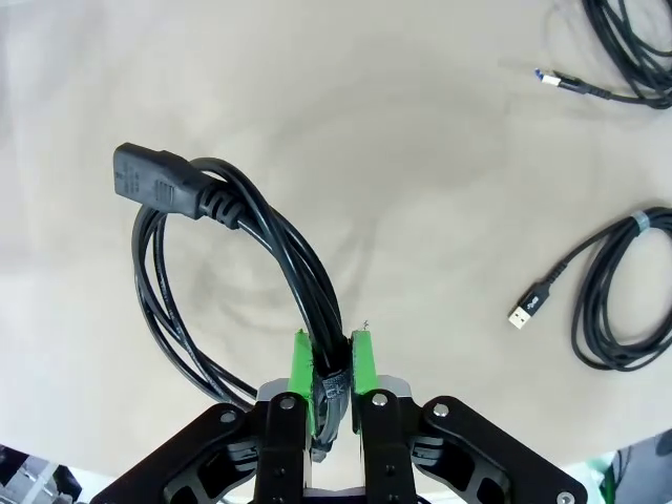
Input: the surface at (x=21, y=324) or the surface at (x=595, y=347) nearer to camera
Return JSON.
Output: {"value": "surface at (x=595, y=347)"}
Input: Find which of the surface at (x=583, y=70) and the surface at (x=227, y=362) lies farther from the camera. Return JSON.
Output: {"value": "surface at (x=227, y=362)"}
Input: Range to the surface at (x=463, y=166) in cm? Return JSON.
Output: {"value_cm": 22.3}
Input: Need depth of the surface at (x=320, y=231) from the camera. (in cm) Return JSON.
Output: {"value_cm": 24.2}
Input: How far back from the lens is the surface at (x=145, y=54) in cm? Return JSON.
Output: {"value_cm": 20.7}
